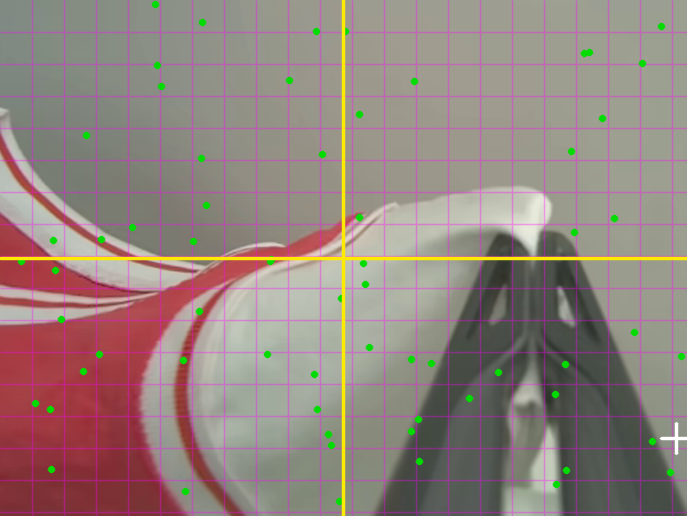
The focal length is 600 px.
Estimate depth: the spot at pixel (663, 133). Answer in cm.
27.1 cm
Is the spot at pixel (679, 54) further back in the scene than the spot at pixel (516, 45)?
No
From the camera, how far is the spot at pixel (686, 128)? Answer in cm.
26.3 cm
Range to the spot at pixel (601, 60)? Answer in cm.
27.4 cm
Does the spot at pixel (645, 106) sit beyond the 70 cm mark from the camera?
No
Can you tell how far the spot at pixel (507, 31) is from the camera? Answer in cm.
29.4 cm
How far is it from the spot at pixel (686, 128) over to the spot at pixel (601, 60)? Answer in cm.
5.6 cm
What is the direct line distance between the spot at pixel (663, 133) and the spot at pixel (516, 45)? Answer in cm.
9.0 cm
